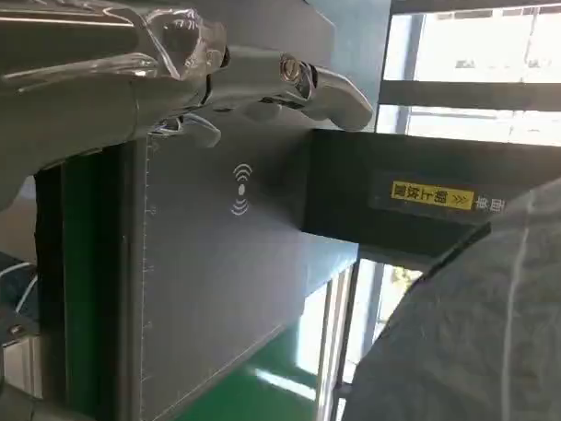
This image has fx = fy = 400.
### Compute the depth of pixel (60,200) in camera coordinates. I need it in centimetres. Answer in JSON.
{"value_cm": 27.9}

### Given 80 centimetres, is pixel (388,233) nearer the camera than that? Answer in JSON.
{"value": true}

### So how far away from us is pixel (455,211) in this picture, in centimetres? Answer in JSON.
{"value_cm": 45.8}

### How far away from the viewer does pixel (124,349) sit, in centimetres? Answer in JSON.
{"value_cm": 30.7}

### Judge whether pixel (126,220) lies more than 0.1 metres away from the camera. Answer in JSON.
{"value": true}

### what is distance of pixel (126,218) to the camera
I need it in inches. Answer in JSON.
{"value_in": 11.5}

